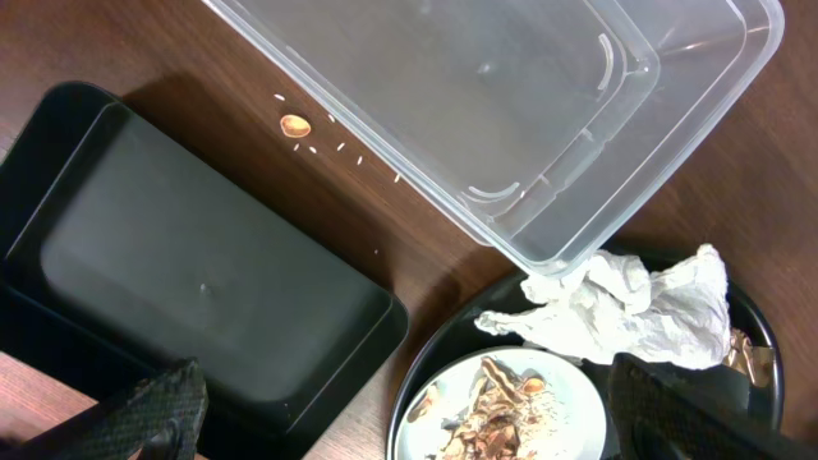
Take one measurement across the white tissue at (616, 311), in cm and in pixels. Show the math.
Real size: about 21.2 cm
Edge pixels: (475, 320), (728, 305)
Apparent size = sqrt((728 - 475)^2 + (320 - 305)^2) = 253 px
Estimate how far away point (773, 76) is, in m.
0.324
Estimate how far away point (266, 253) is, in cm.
31.6
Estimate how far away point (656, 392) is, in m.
0.077
